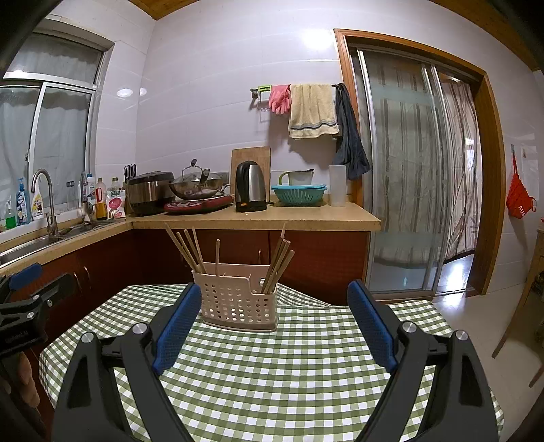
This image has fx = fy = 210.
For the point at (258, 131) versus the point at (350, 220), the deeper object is the point at (258, 131).
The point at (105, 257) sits 726 millimetres from the camera.
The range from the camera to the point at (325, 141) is 1182 millimetres.
